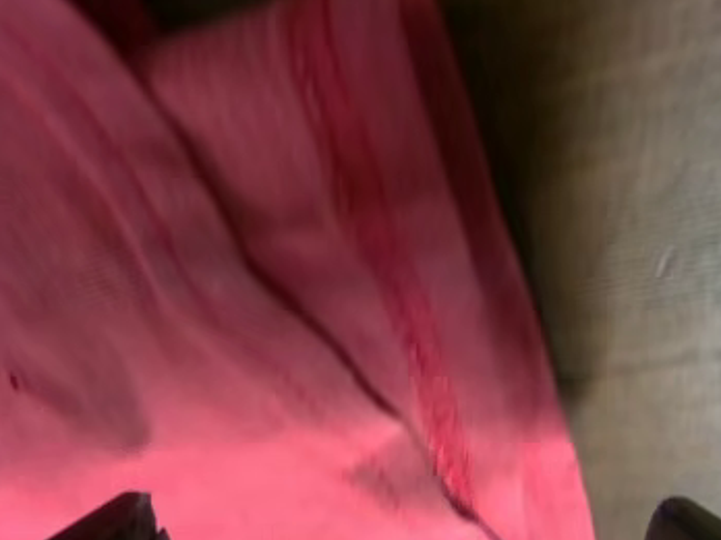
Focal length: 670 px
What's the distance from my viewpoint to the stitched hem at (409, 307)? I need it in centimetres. The stitched hem at (409, 307) sits about 10.7 centimetres away.
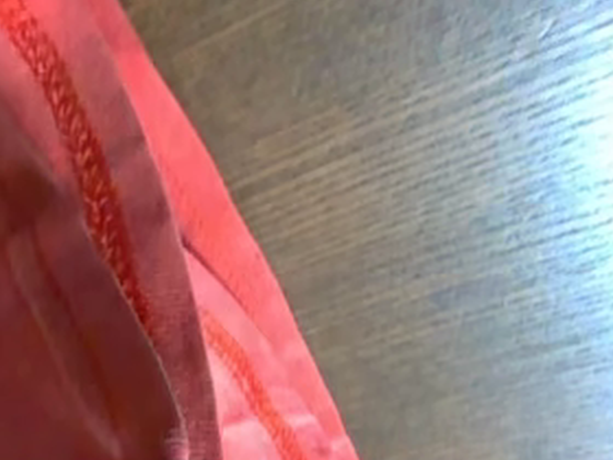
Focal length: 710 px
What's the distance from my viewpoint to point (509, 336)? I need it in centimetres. Point (509, 336) sits about 18.3 centimetres away.
